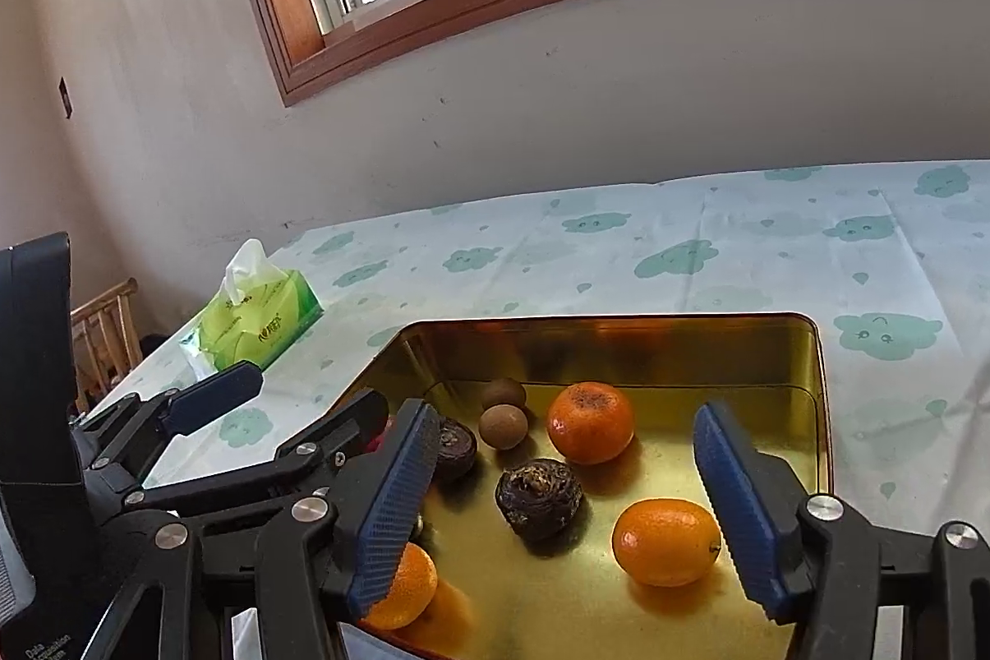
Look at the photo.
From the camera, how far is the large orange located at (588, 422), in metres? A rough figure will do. Approx. 0.22 m
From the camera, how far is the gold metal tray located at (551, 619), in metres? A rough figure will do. Approx. 0.17 m
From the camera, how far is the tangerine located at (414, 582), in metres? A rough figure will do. Approx. 0.17 m
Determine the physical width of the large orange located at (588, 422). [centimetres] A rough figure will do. Approx. 4 cm
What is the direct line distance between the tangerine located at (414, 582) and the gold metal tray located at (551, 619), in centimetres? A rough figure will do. Approx. 6 cm
